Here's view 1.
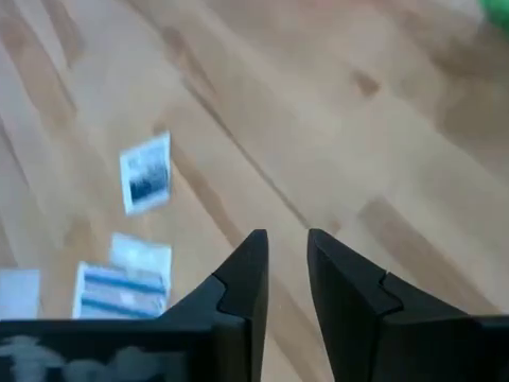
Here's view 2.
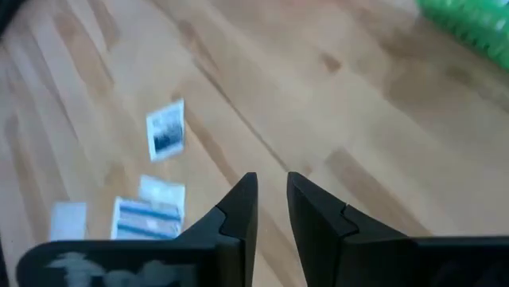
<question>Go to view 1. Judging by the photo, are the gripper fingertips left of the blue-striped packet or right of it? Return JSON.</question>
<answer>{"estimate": "right"}</answer>
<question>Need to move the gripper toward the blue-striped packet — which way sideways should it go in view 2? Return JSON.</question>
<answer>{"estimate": "left"}</answer>
